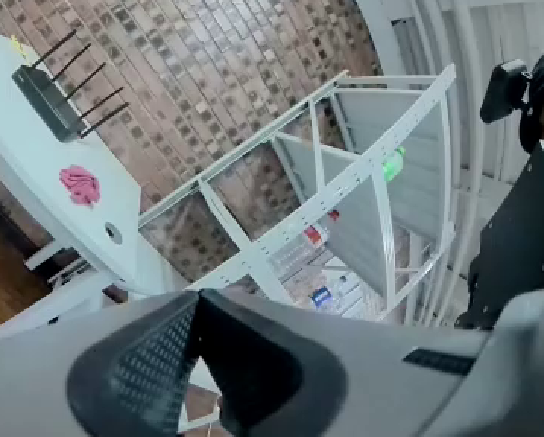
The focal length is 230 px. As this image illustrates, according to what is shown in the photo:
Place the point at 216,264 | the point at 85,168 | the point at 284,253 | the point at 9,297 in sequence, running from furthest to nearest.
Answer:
the point at 284,253, the point at 216,264, the point at 9,297, the point at 85,168

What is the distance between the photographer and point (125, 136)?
0.809m

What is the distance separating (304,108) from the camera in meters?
1.125

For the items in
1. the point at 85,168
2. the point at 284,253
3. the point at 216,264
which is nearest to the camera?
the point at 85,168

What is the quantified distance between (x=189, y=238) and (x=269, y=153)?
0.640 m

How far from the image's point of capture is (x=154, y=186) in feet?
3.219

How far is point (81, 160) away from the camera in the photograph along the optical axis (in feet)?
1.639

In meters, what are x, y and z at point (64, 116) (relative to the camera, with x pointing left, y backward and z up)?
(0.568, -0.423, 0.273)

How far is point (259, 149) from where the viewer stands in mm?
1170

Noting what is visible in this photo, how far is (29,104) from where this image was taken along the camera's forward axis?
12.84 inches

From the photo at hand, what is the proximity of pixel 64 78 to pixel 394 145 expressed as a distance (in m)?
1.244

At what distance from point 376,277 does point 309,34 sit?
4.237 ft

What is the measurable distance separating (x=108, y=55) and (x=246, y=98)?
2.195 ft

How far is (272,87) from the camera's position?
1.051 meters

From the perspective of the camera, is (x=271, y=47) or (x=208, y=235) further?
(x=208, y=235)

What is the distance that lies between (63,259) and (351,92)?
1.764 metres

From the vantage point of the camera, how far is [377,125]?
1.120 metres

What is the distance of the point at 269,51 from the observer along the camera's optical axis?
3.145 ft

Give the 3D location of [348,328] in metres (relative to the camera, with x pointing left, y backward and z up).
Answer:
(-0.026, -0.078, -0.036)

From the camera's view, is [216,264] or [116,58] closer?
[116,58]

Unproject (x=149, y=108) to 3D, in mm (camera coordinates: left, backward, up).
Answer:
(509, -810, 469)

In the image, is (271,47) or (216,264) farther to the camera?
(216,264)

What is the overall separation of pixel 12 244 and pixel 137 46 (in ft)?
3.919
